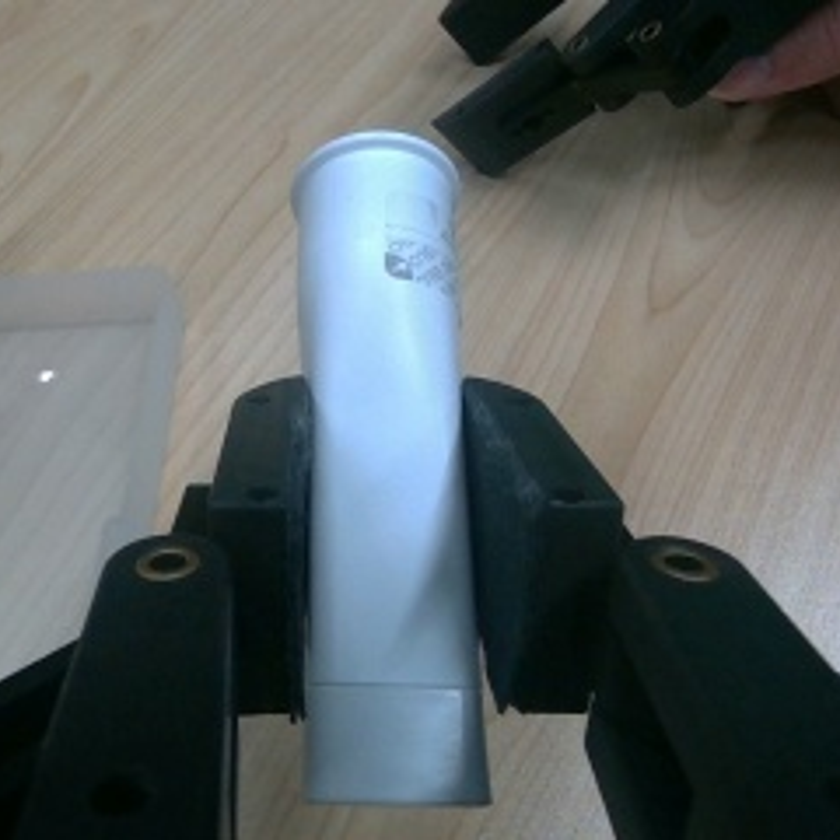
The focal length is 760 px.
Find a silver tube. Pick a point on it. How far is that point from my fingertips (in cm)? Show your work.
Where the fingertips would meet: pixel (376, 471), depth ~ 11.4 cm
Silver tube: pixel (386, 435), depth ~ 9.0 cm
Ahead = object depth - fingertip depth = 9.0 - 11.4 = -2.4 cm
Right of the fingertips ~ -0.1 cm
Down from the fingertips ~ -0.6 cm
Straight-line distance = sqrt(ahead**2 + right**2 + down**2) = sqrt((-2.4)**2 + (-0.1)**2 + (-0.6)**2) = 2.5 cm
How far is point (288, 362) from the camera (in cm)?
20.3
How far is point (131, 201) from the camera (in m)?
0.247
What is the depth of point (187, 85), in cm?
27.9
